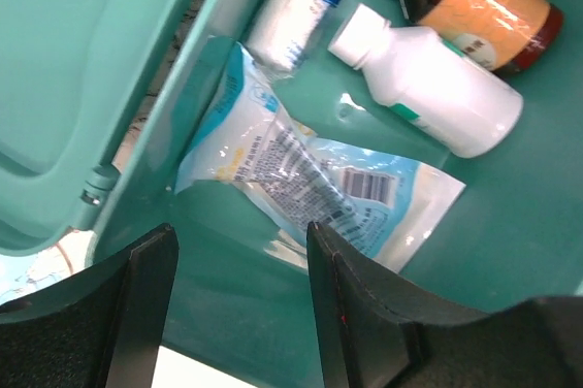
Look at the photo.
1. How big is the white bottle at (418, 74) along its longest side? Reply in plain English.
It's about 3.9in long.
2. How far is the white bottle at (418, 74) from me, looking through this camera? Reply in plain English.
Estimated at 7.9in.
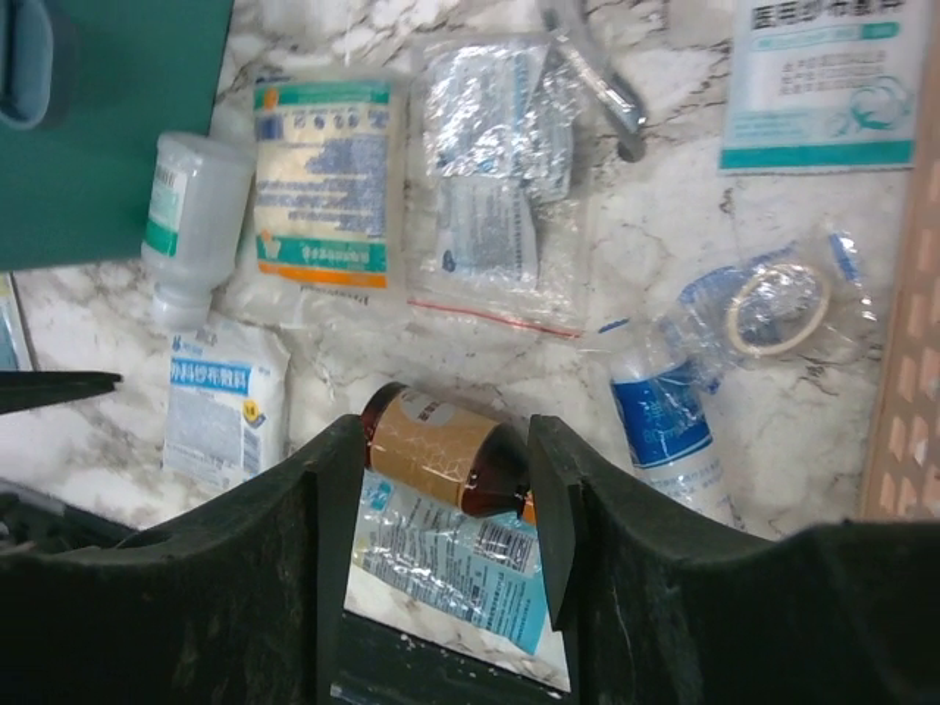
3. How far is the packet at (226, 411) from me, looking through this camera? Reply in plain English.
Estimated at 13.1in.
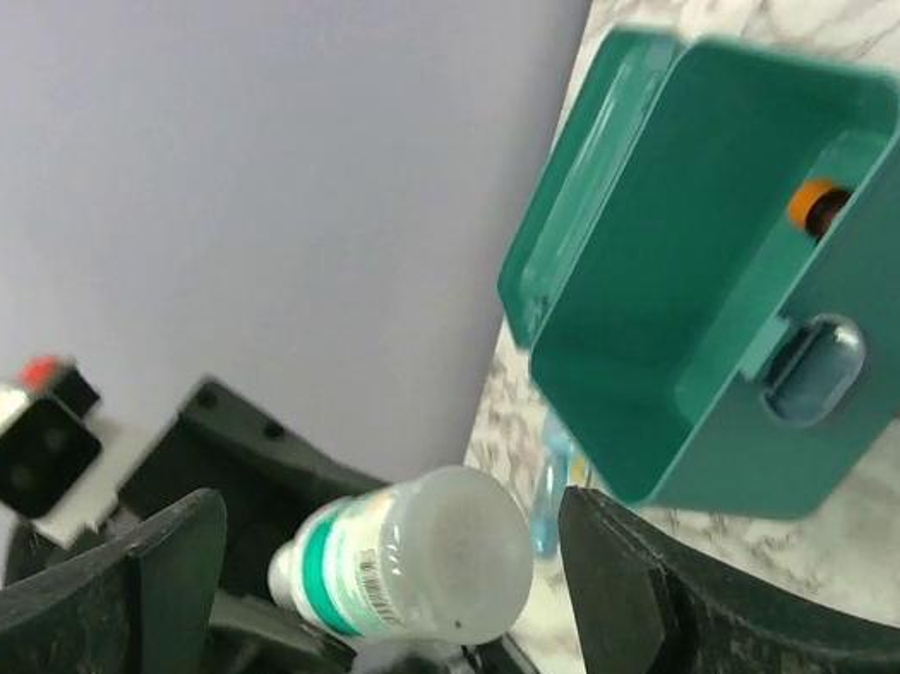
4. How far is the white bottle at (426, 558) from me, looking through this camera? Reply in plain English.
Estimated at 6.4in.
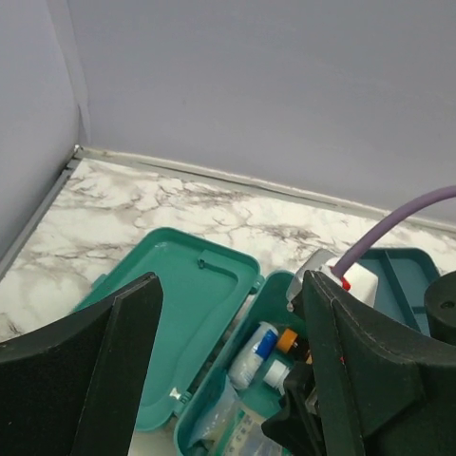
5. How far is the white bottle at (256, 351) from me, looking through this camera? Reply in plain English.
Estimated at 17.7in.
